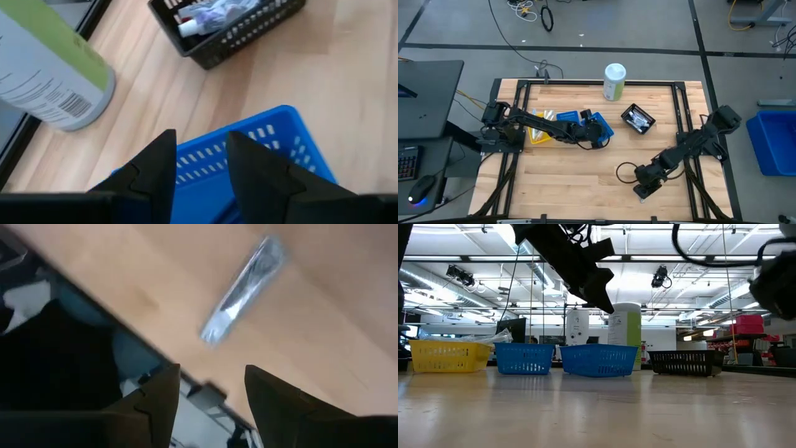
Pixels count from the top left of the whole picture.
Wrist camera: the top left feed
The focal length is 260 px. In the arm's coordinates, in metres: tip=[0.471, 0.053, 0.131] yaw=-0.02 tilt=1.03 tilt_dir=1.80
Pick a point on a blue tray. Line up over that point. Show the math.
Blue tray: at (273, 140)
Where the gripper would land: (256, 214)
Error right in the picture ≈ 0.026 m
Error up in the picture ≈ 0.048 m
Picture right, in the arm's axes = (cos(yaw), sin(yaw)) = (cos(-0.02), sin(-0.02)) = (1.000, -0.020)
Picture up, in the arm's axes = (-sin(yaw), cos(yaw)) = (0.020, 1.000)
Move = error right × picture right + error up × picture up = 0.026 × (1.000, -0.020) + 0.048 × (0.020, 1.000) = (0.027, 0.047) m
Target = tip + move = (0.471, 0.053) + (0.027, 0.047) = (0.498, 0.100) m
Distance to move = √(0.027² + 0.047²) = 0.054 m
Lined up to begin with (within 0.02 m)? 0.054 ≥ 0.02, so no
